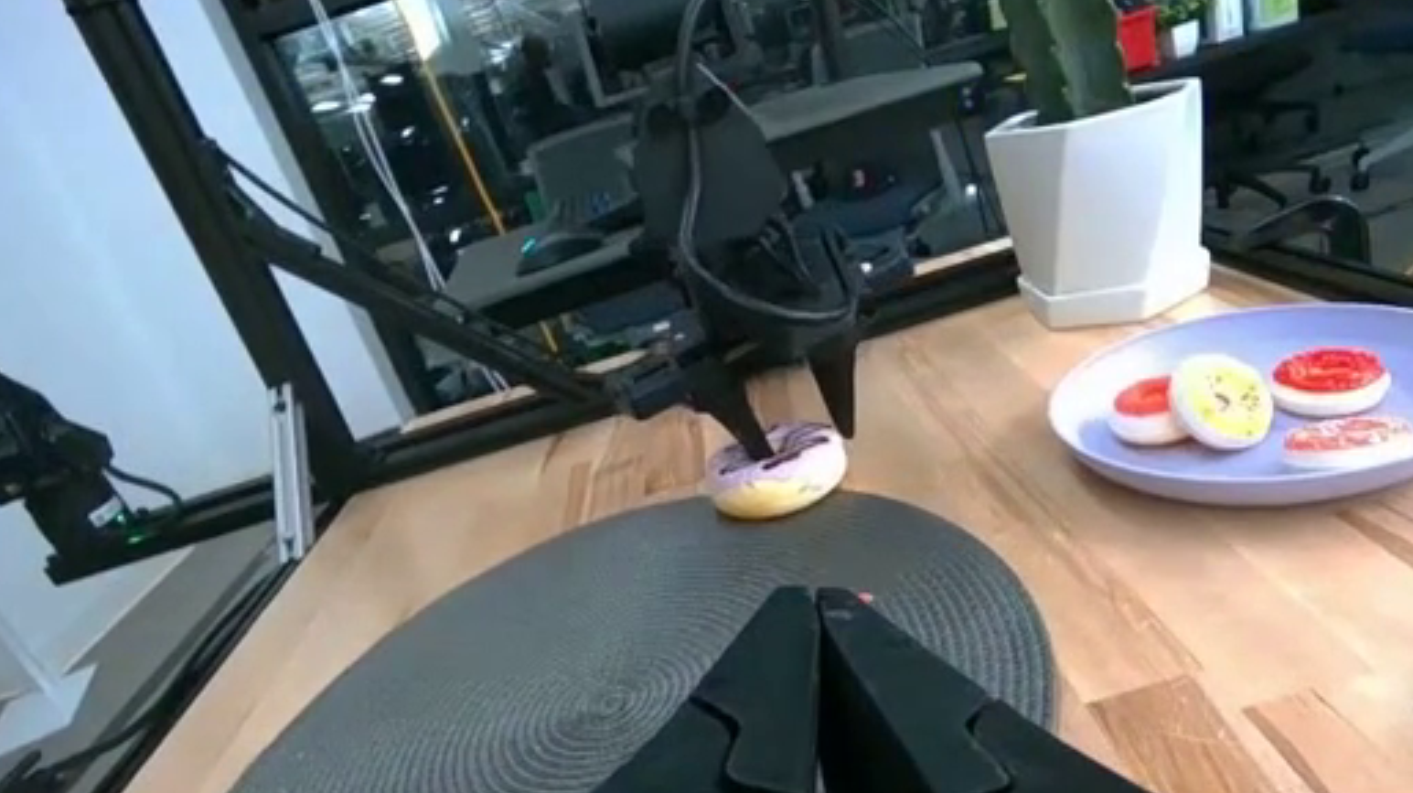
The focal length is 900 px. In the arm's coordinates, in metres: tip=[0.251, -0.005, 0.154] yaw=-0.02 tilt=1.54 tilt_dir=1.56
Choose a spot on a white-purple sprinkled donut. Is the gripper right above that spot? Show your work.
White-purple sprinkled donut: at (780, 484)
Where the gripper would land: below the picture
Error right in the picture ≈ -0.029 m
Error up in the picture ≈ 0.356 m
Picture right, in the arm's axes = (cos(yaw), sin(yaw)) = (cos(-0.02), sin(-0.02)) = (1.000, -0.020)
Picture up, in the arm's axes = (-sin(yaw), cos(yaw)) = (0.020, 1.000)
Move = error right · picture right + error up · picture up = -0.029 · (1.000, -0.020) + 0.356 · (0.020, 1.000) = (-0.022, 0.357) m
Goal = tip + move = (0.251, -0.005) + (-0.022, 0.357) = (0.229, 0.352) m
Length of the move = √((-0.022)² + 0.357²) = 0.358 m
Lined up (within 0.02 m)? 0.358 ≥ 0.02, so no
